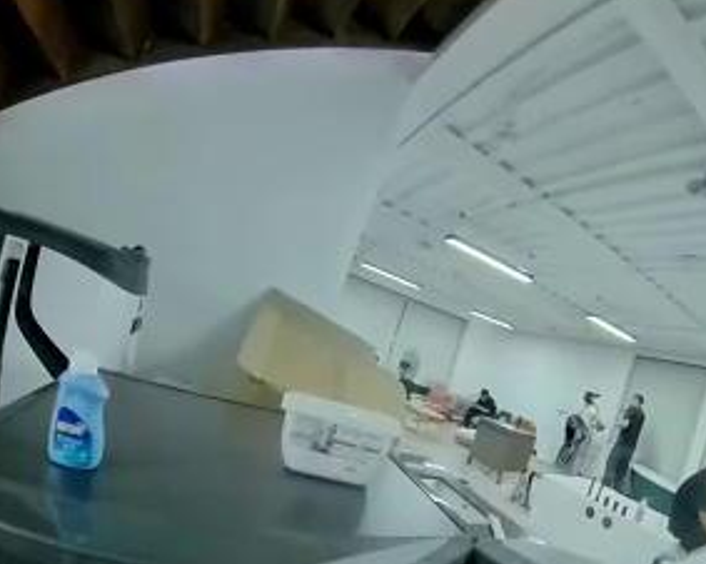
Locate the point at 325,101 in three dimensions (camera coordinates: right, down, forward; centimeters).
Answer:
(-15.1, -83.5, 176.0)

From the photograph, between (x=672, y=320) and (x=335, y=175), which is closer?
(x=335, y=175)

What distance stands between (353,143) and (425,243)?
2.944 m

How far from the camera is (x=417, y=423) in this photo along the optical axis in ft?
17.381

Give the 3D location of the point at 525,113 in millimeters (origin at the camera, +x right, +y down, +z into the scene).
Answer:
(980, -1071, 2096)

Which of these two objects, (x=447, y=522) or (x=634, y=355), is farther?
(x=634, y=355)

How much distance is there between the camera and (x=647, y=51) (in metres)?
1.254

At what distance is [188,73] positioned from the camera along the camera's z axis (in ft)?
5.008

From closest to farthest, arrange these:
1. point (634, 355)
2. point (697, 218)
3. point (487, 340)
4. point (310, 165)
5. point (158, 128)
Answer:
point (158, 128) → point (310, 165) → point (697, 218) → point (634, 355) → point (487, 340)

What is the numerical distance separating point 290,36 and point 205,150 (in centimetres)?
59.5

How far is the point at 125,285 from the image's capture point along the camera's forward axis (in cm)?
116.0

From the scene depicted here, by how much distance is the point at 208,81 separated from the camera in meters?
1.560

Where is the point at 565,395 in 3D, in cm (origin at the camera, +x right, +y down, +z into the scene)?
(290.3, 153.3, 446.1)

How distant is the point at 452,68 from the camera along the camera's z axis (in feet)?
5.592

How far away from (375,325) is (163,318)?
479.3cm

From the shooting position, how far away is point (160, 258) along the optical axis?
5.047 feet

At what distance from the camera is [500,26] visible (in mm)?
1345

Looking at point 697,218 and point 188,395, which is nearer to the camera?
point 188,395

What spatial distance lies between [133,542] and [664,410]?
5.700m

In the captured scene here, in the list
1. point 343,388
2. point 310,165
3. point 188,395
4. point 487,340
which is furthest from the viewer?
point 487,340

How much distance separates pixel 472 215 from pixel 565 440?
3287 mm

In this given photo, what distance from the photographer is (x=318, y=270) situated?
1.842 m

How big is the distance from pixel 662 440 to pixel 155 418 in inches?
221.12
